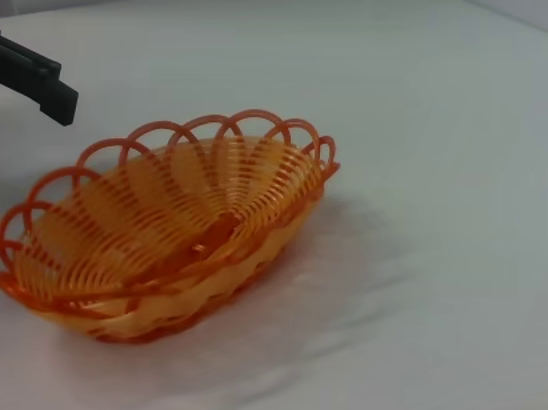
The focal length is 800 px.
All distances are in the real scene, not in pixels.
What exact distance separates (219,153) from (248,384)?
0.428 feet

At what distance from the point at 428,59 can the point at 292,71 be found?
0.108m

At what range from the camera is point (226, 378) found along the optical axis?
1.063ft

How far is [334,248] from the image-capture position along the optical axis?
15.70 inches

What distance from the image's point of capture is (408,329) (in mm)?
341

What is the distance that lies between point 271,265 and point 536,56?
0.336 metres

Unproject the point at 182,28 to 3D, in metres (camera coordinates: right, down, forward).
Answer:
(-0.084, -0.162, 0.740)

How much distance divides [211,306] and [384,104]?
0.797 feet

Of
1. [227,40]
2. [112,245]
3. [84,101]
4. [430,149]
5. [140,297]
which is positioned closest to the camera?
[140,297]

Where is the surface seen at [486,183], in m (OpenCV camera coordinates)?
(0.118, -0.012, 0.445)

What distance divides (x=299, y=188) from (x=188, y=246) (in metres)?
0.061

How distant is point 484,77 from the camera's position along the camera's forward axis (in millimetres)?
584

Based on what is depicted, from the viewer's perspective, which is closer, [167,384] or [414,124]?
[167,384]

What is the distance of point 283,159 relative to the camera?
395 millimetres

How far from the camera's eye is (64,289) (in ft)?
1.113

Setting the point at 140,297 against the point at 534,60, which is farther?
the point at 534,60

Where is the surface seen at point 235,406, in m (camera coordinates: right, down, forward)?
(-0.014, 0.076, 0.310)

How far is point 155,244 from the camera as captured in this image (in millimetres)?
388

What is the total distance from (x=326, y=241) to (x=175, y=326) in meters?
0.091

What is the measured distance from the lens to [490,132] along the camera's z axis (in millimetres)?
502

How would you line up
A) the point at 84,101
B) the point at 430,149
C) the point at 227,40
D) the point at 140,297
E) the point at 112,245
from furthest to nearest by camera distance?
the point at 227,40 → the point at 84,101 → the point at 430,149 → the point at 112,245 → the point at 140,297

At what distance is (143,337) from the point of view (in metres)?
0.352

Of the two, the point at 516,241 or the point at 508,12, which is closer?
the point at 516,241
